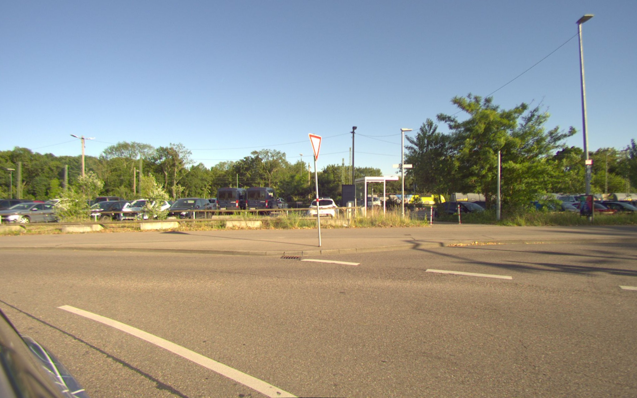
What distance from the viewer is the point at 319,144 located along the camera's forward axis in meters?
9.61

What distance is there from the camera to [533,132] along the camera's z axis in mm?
16779

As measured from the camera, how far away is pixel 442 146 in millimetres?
19594

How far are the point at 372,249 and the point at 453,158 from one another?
41.9ft

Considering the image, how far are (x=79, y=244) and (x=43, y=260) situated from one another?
9.01 feet

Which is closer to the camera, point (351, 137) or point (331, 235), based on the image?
point (331, 235)

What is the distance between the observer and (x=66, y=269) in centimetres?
765

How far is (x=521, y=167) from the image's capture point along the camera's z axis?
1681 cm

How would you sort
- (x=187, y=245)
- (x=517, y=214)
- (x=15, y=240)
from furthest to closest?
(x=517, y=214)
(x=15, y=240)
(x=187, y=245)

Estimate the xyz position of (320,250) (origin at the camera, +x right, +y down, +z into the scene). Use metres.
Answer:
(0.20, 1.43, 9.18)

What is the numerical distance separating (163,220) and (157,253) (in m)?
8.22

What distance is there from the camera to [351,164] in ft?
113

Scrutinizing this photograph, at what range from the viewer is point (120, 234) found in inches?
596

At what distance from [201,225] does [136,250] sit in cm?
605

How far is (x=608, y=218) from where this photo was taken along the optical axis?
14.2 meters

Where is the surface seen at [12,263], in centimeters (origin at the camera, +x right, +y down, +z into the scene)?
(-795, 168, 872)

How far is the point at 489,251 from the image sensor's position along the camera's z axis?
915 centimetres

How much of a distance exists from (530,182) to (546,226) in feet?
10.5

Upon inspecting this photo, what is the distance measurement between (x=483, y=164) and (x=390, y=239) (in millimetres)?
9943

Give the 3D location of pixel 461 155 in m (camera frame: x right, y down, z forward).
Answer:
(7.65, -2.12, 17.14)

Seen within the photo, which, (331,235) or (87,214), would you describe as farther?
(87,214)

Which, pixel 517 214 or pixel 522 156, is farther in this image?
pixel 522 156

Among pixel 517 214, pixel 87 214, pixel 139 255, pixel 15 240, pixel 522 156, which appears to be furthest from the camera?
pixel 87 214
